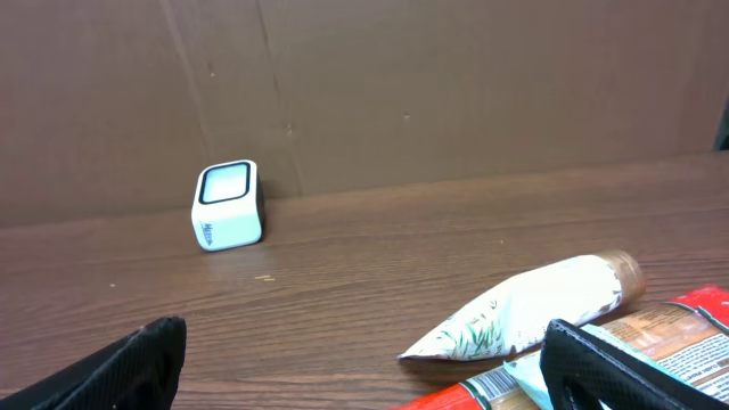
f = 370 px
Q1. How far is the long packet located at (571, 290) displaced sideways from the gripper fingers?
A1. right: 16.7 cm

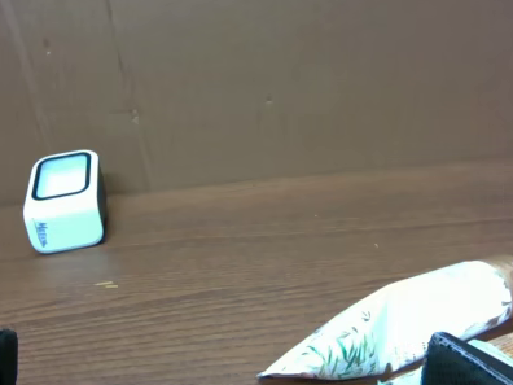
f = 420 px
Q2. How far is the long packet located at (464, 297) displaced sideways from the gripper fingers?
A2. right: 17.4 cm

